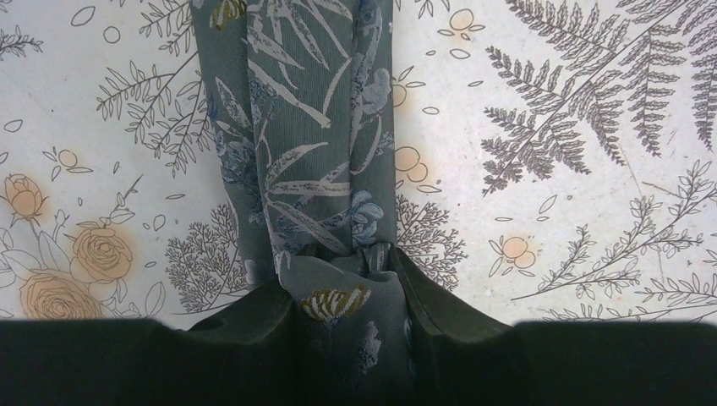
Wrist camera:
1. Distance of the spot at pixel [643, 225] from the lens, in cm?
14.6 centimetres
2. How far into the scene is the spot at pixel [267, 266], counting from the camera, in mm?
153 millimetres
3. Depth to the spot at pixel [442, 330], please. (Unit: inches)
2.7 inches
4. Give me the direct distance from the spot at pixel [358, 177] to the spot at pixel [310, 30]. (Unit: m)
0.052 metres
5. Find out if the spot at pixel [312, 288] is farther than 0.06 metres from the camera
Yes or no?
yes
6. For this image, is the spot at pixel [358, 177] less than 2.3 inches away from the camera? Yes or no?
no
